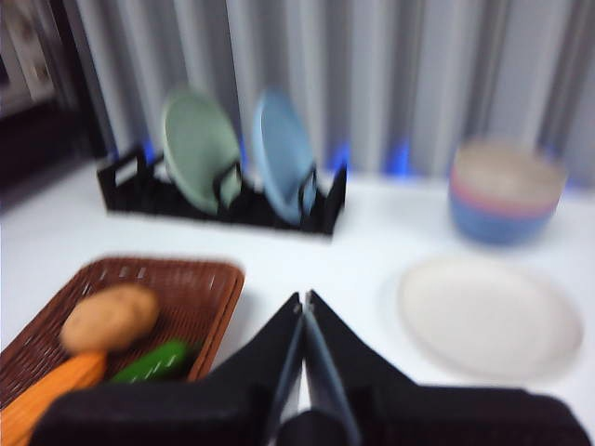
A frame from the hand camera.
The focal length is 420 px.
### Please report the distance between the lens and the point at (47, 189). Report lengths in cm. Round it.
81 centimetres

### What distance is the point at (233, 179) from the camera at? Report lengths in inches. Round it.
29 inches

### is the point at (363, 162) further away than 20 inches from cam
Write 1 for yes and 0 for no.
1

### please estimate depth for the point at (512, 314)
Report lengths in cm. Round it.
49 centimetres

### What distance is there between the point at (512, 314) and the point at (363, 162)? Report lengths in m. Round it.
0.41 metres

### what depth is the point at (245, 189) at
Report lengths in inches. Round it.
29 inches

